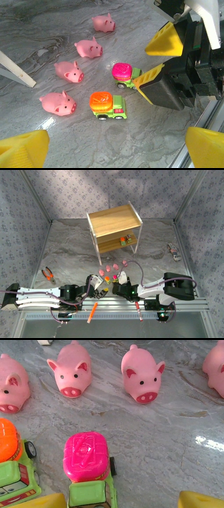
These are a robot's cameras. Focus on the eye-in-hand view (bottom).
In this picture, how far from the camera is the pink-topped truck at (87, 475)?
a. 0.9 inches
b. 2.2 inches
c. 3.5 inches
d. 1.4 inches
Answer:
c.
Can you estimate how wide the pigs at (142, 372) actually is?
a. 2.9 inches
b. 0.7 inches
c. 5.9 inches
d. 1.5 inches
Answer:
d.
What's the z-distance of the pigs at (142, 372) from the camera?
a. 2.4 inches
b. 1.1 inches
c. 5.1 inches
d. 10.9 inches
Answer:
c.
